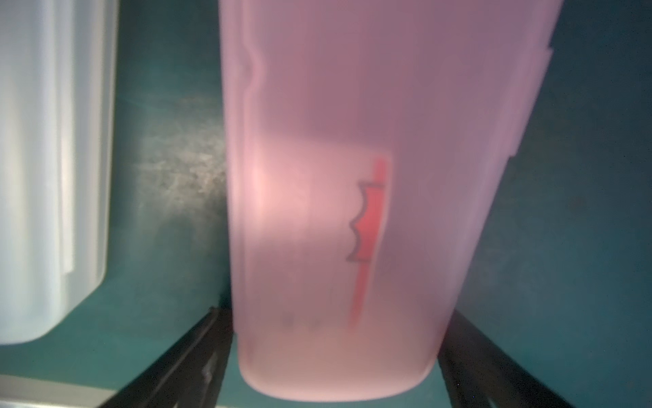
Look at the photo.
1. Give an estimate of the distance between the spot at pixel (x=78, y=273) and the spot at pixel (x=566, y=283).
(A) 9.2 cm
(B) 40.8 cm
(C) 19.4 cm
(C) 19.4 cm
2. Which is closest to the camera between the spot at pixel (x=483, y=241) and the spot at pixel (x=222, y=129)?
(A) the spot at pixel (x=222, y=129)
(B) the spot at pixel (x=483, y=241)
(A) the spot at pixel (x=222, y=129)
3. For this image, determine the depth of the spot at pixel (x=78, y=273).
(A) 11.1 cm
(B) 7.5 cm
(B) 7.5 cm
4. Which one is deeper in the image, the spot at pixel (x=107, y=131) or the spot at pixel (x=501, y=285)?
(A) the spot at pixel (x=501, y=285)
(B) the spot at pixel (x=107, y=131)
(A) the spot at pixel (x=501, y=285)
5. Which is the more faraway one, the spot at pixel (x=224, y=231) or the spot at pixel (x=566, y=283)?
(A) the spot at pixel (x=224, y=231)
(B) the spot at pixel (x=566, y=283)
(B) the spot at pixel (x=566, y=283)
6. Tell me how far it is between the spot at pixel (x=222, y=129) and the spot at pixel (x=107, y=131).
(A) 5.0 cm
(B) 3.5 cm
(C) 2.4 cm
(B) 3.5 cm
